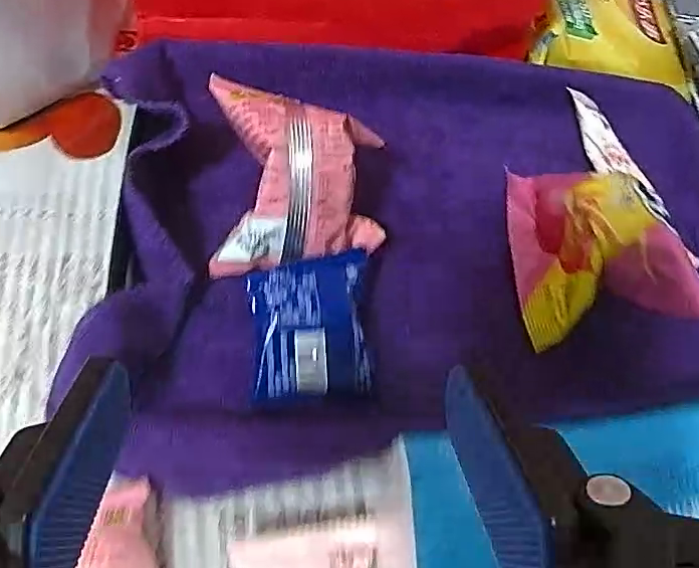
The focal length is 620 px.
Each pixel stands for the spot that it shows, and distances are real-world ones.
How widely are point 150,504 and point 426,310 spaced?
14.5 cm

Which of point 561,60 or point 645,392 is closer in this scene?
point 645,392

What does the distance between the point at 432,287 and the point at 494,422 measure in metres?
0.193

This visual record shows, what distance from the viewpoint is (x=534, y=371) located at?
0.895 feet

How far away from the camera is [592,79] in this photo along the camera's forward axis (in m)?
0.343

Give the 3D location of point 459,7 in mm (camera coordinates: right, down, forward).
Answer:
(61, -143, 299)

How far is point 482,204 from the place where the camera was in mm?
317

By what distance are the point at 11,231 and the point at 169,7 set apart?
0.139 m

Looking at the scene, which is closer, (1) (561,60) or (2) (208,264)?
(2) (208,264)

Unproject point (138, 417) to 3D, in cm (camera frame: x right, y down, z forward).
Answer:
(-7.2, 4.8, 20.3)

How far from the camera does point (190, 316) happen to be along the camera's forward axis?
258 mm

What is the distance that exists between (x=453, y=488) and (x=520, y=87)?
24.1cm

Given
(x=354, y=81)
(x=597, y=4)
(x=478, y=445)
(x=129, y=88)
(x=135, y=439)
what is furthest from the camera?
(x=597, y=4)

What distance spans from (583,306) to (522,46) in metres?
0.165

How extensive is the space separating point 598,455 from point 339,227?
0.137m

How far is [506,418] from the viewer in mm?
97

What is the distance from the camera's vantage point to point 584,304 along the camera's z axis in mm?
255

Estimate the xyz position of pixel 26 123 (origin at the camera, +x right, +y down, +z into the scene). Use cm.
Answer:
(-17.8, -8.6, 30.0)

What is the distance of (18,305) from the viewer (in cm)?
25.0

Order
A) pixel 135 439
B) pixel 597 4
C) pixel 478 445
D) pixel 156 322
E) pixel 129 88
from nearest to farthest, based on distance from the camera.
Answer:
1. pixel 478 445
2. pixel 135 439
3. pixel 156 322
4. pixel 129 88
5. pixel 597 4

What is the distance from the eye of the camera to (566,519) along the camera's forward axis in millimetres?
75

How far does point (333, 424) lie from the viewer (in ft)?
0.715
